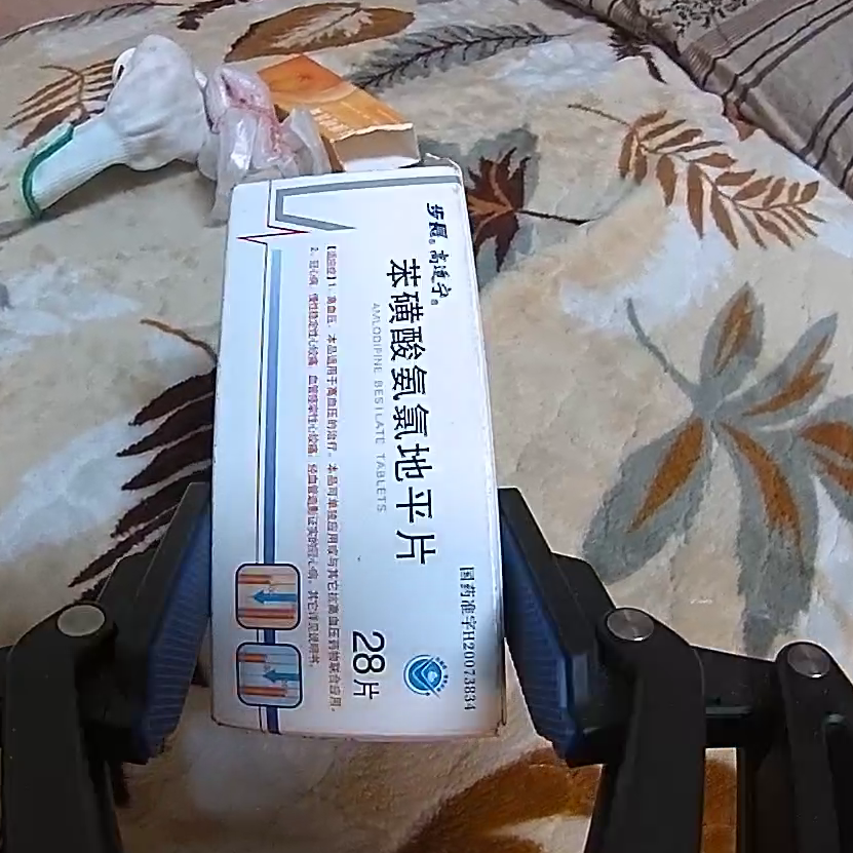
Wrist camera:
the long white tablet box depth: 10.4 centimetres.
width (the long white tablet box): 4.8 centimetres.
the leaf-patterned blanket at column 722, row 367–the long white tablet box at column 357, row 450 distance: 17.4 centimetres.
